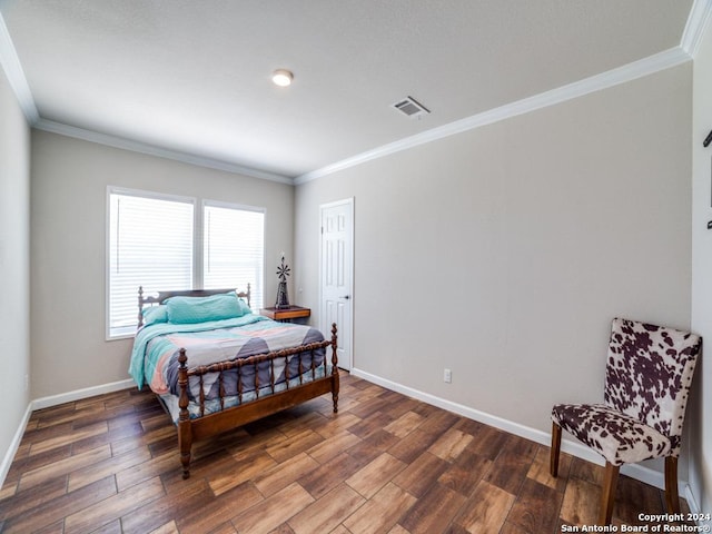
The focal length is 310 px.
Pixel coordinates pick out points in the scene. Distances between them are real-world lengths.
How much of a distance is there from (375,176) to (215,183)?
216cm

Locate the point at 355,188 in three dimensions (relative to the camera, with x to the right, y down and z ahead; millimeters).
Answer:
(-7, -1003, 3963)

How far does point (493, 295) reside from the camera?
2719 mm

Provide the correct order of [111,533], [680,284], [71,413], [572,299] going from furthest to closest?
[71,413]
[572,299]
[680,284]
[111,533]

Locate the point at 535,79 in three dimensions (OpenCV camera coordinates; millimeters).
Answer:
(1292, -1348, 2229)

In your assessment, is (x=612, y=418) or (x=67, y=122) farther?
(x=67, y=122)

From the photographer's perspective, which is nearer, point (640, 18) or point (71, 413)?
point (640, 18)

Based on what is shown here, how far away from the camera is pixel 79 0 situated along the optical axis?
1.62 metres

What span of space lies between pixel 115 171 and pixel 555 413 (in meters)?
4.65

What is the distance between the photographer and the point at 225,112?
2.79 m

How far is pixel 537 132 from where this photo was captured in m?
2.47

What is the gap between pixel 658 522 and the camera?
5.55ft

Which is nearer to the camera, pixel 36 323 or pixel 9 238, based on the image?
pixel 9 238

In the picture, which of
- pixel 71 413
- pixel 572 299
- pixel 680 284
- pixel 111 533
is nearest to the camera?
pixel 111 533

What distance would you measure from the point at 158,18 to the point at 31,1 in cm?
60

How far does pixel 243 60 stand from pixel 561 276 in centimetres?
275

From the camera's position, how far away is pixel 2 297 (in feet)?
6.62

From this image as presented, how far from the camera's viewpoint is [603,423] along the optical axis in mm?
1795

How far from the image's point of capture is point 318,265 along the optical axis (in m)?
4.55

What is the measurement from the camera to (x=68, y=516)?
171 centimetres

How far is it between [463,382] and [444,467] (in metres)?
0.91

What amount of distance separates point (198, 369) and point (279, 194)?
128 inches

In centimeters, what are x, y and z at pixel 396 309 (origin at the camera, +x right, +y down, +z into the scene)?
(46, 48, 348)
